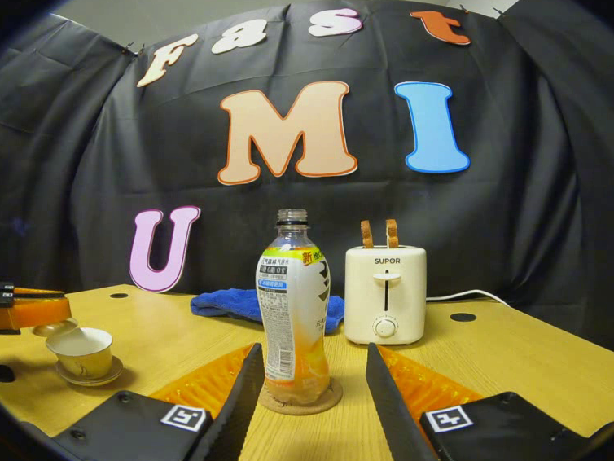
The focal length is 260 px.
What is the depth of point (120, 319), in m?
0.407
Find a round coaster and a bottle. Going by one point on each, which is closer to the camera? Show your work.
Round coaster: at (330, 398), depth ≈ 22.4 cm
Bottle: at (293, 282), depth ≈ 19.2 cm
Compare the depths: 19.2 < 22.4
Closer: bottle
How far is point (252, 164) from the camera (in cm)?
66.3
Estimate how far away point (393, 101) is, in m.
0.592
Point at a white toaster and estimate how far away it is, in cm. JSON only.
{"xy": [383, 321], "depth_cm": 34.3}
